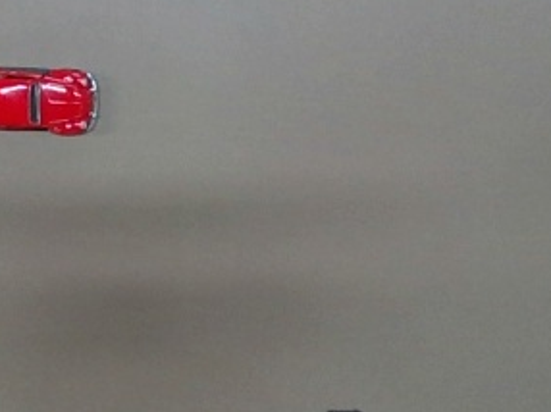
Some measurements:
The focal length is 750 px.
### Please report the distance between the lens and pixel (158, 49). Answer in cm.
around 53.2 cm

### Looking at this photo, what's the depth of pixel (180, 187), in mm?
around 559 mm

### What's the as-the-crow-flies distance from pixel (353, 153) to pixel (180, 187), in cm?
around 13.1 cm

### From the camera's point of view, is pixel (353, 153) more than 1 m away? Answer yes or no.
no

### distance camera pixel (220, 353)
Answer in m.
around 0.594 m

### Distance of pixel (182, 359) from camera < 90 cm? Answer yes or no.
yes

